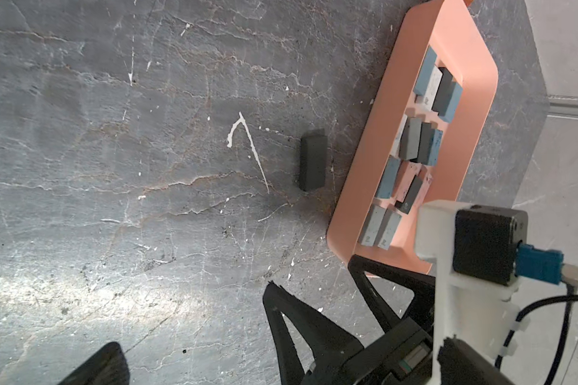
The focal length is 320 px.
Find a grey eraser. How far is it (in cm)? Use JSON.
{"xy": [373, 234], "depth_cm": 36.6}
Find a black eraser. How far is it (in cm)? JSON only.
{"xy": [312, 153], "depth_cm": 27.9}
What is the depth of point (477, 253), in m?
0.152
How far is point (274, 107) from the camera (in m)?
0.249
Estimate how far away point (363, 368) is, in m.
0.153
